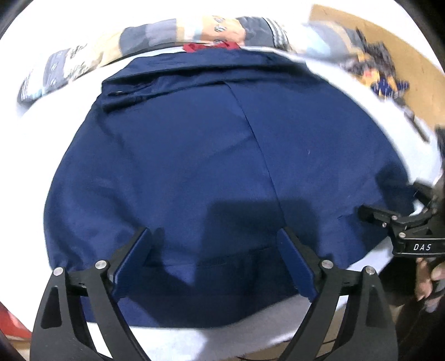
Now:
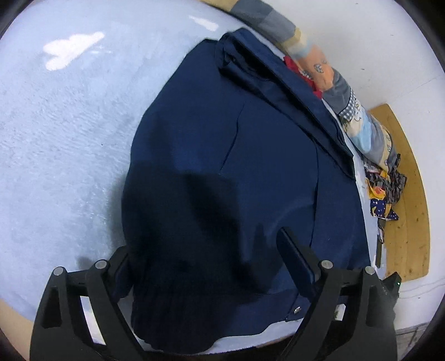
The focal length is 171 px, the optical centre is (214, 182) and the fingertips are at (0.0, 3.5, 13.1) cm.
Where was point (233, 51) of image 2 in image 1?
[113, 89]
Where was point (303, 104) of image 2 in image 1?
[198, 67]
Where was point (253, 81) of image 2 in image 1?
[135, 94]
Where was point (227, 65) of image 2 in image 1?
[102, 105]
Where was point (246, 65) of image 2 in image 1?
[131, 87]
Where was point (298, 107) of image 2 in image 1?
[197, 73]
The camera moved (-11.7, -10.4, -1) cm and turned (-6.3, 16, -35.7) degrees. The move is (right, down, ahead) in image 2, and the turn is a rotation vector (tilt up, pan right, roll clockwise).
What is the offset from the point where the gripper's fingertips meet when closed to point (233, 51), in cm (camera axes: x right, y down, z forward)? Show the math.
In image 1: (113, 89)
Lens distortion: too large to triangulate
Depth: about 19.3 cm
Right of the camera: about 2.8 cm
Down from the camera: about -18.9 cm
Offset = (right, down, depth) - fingertips = (2.8, -18.9, 19.3) - (0.0, 3.5, 13.1) = (2.8, -22.4, 6.2) cm
Would the fingertips close on that exact spot? no
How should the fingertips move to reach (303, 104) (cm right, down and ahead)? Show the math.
In image 1: (198, 67)
Lens distortion: too large to triangulate
Depth: about 24.1 cm
Right of the camera: about 15.2 cm
Down from the camera: about -13.4 cm
Offset = (right, down, depth) - fingertips = (15.2, -13.4, 24.1) - (0.0, 3.5, 13.1) = (15.2, -16.9, 11.0) cm
Would the fingertips close on that exact spot? no
